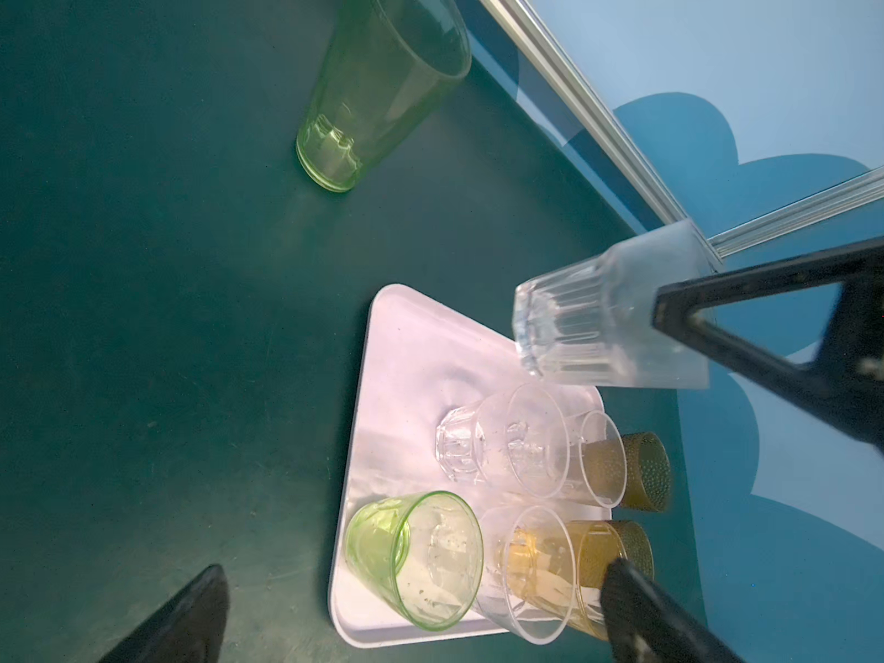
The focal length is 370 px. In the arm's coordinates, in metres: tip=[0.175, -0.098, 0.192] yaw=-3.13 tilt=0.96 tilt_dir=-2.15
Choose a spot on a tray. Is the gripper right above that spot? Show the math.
Tray: at (438, 360)
Spot straight below the gripper: (235, 507)
Offset right in the image ≈ 0.167 m
Offset up in the image ≈ 0.115 m
Image right, in the arm's axes = (cos(yaw), sin(yaw)) = (cos(-3.13), sin(-3.13)) = (-1.000, -0.012)
Image up, in the arm's axes = (-sin(yaw), cos(yaw)) = (0.012, -1.000)
Move = offset right × image right + offset up × image up = 0.167 × (-1.000, -0.012) + 0.115 × (0.012, -1.000) = (-0.166, -0.117) m
Target = tip + move = (0.175, -0.098) + (-0.166, -0.117) = (0.009, -0.215) m
Distance to move = √((-0.166)² + (-0.117)²) = 0.203 m
Lined up (within 0.02 m)? 0.203 ≥ 0.02, so no
